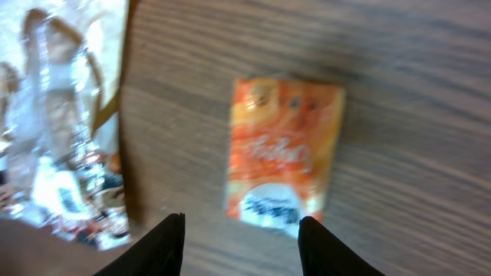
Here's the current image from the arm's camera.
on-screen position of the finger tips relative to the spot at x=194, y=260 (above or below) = above
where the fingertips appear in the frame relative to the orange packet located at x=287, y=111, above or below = below
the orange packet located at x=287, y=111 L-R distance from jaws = right 2.0 cm
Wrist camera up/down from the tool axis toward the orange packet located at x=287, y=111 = up
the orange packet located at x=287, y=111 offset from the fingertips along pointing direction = 3.7 cm
